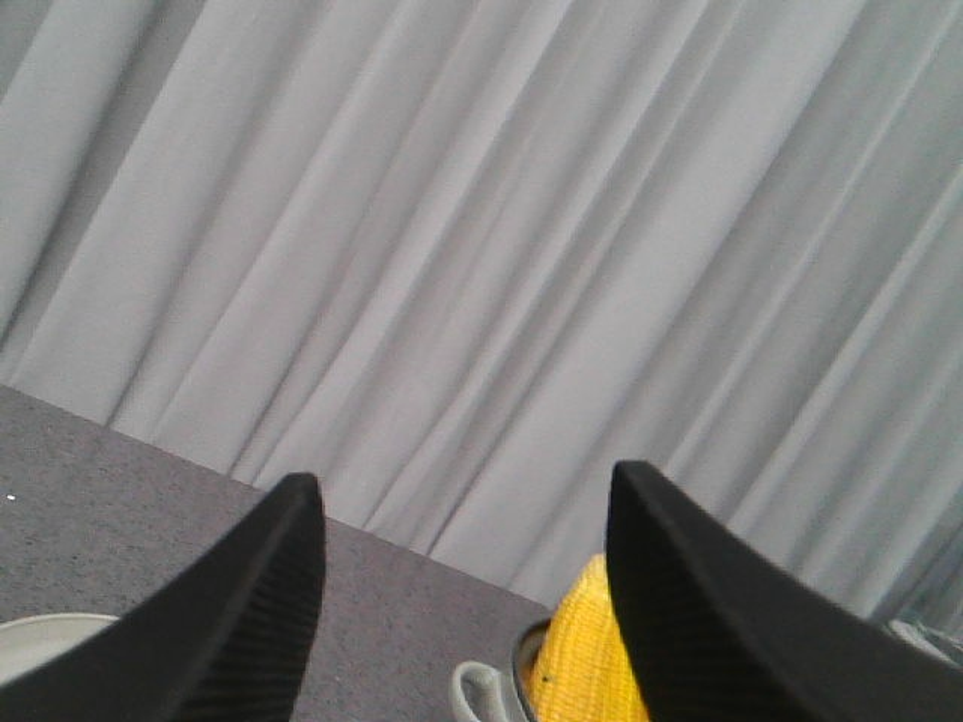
right of the claw: the white plate @ (32, 640)?
(A) Yes (B) No
-> B
Please give the horizontal and the vertical move that line up the jaws with the corn @ (580, 683).
(A) 75 millimetres to the left / 298 millimetres up (B) 75 millimetres to the left / 298 millimetres down (C) 75 millimetres to the right / 298 millimetres down (D) 75 millimetres to the right / 298 millimetres up
-> C
What's the along-axis gap between the gripper tips and the white plate @ (32, 640)?
(A) 243 millimetres (B) 100 millimetres (C) 156 millimetres
-> A
